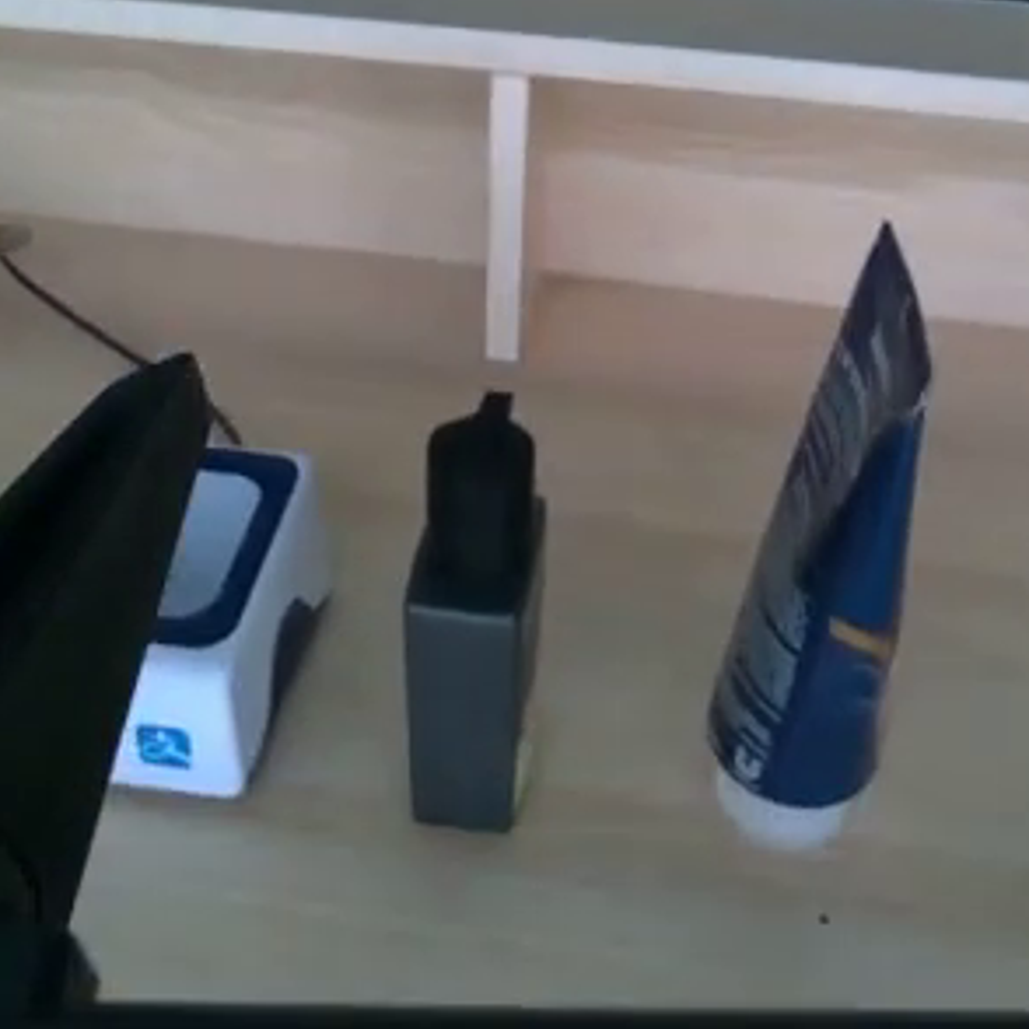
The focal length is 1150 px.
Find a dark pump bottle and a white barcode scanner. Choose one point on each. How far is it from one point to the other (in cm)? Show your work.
Dark pump bottle: at (474, 663), depth ≈ 31.9 cm
White barcode scanner: at (215, 628), depth ≈ 35.9 cm
Offset across the image ≈ 8.5 cm
Depth offset = 35.9 − 31.9 = 4.0 cm
Distance = √(offset across the image² + depth offset²) = √(8.5² + 4.0²) = 9.4 cm
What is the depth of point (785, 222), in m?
0.582
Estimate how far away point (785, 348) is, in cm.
53.7
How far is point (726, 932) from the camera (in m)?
0.317
